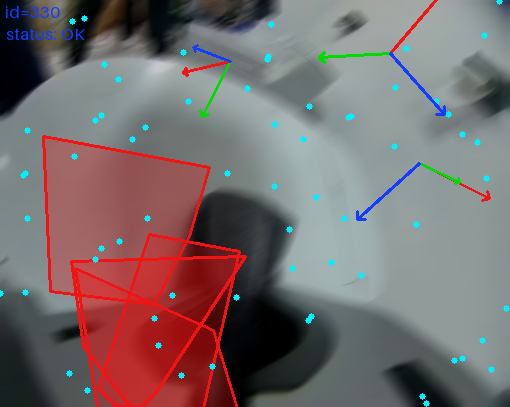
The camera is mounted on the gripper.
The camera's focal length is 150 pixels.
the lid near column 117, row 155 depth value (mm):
94
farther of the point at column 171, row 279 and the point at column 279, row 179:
point at column 279, row 179
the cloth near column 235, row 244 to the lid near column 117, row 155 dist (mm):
126
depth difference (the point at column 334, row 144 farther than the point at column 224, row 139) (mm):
203
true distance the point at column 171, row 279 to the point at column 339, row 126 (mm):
860
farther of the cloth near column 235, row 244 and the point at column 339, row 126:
point at column 339, row 126
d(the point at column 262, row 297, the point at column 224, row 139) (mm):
162
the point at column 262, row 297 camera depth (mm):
82
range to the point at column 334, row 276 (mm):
186
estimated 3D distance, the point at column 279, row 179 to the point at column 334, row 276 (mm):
154
